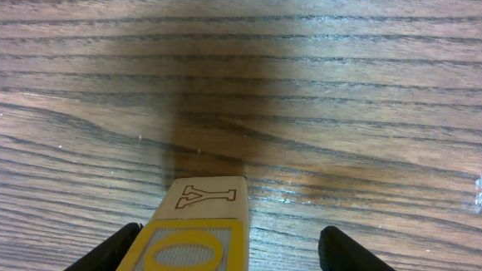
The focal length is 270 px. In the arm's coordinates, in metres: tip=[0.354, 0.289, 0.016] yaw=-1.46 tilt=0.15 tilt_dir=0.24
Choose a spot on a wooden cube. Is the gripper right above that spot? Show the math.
Wooden cube: pixel (198, 246)
Spot straight below the gripper: (240, 208)
Error right in the picture ≈ -0.011 m
Error up in the picture ≈ 0.013 m, ignoring height (the point only appears below the landing spot because of the viewpoint)
Picture right, in the arm's axes = (cos(yaw), sin(yaw)) = (cos(-1.46), sin(-1.46)) = (0.111, -0.994)
Picture up, in the arm's axes = (-sin(yaw), cos(yaw)) = (0.994, 0.111)
Move = error right · picture right + error up · picture up = -0.011 · (0.111, -0.994) + 0.013 · (0.994, 0.111) = (0.012, 0.012) m
Goal = tip + move = (0.354, 0.289) + (0.012, 0.012) = (0.366, 0.301) m
Length of the move = √(0.012² + 0.012²) = 0.017 m
Lined up (within 0.02 m)? 0.017 < 0.02, so yes
